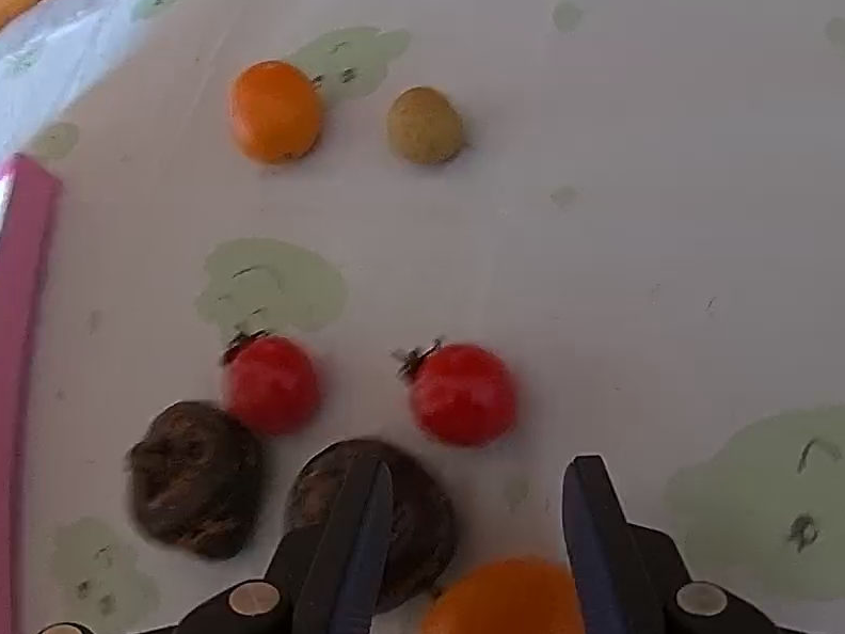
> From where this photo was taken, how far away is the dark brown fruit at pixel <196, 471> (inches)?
6.7 in
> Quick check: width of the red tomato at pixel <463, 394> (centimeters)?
2.6 cm
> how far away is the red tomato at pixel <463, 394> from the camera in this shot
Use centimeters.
15.1 cm
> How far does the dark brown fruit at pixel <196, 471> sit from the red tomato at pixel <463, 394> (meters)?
0.083 m
